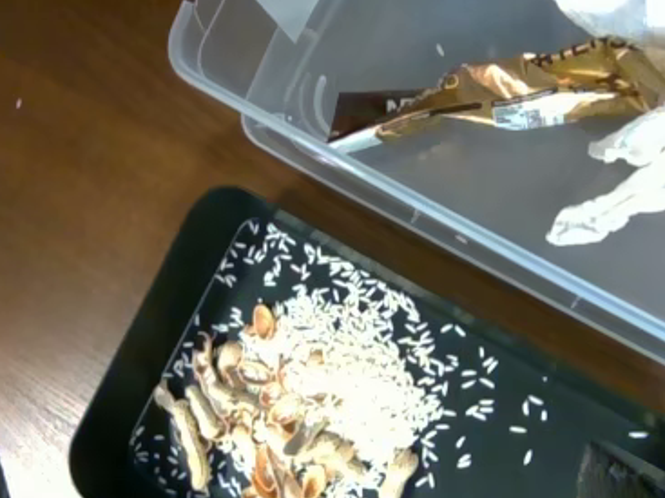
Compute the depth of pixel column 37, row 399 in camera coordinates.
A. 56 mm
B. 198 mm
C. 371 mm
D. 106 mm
C. 371 mm
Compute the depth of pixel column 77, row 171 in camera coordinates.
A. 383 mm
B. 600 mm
A. 383 mm
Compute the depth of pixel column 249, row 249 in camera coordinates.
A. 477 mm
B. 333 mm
B. 333 mm
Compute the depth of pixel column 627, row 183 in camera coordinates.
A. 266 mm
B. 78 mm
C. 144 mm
A. 266 mm
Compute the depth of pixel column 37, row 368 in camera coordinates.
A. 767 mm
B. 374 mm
B. 374 mm
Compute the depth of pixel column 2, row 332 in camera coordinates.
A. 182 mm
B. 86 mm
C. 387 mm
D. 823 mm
C. 387 mm
